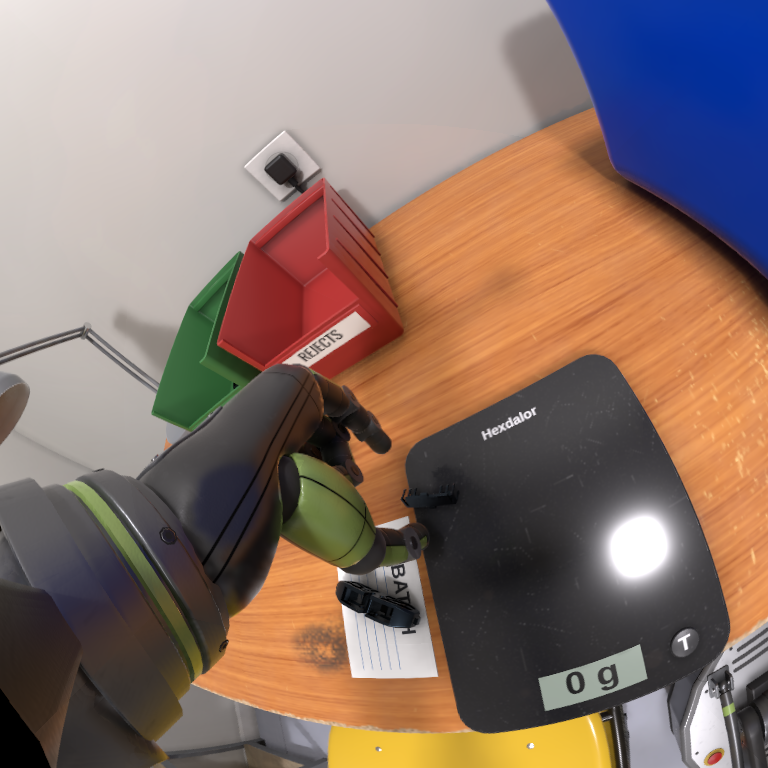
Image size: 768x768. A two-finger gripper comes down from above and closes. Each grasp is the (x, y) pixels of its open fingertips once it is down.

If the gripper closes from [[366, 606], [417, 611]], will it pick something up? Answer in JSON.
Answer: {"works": false, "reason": "too_narrow"}

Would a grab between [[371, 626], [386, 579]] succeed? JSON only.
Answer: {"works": true}

